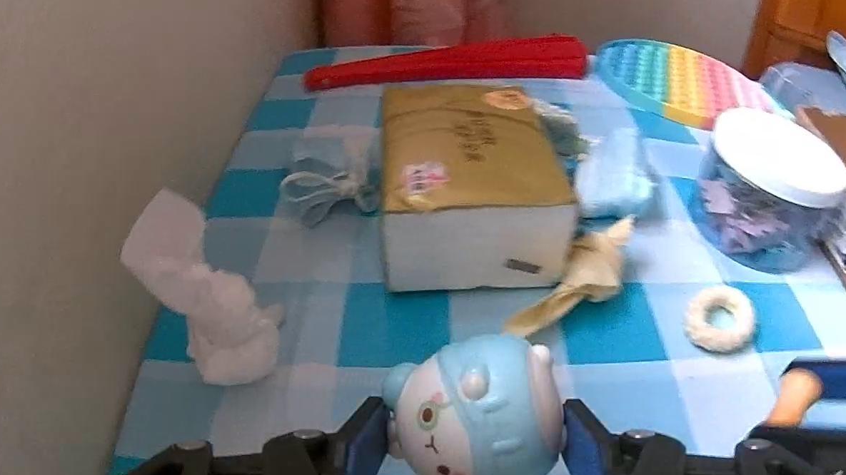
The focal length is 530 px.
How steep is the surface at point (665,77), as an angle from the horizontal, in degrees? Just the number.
1
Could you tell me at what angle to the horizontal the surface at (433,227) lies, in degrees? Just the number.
89
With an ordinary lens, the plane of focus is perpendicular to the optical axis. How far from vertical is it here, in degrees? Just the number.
41
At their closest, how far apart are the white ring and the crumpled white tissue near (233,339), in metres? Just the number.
0.201
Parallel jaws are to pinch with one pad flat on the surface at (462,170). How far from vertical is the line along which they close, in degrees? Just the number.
1
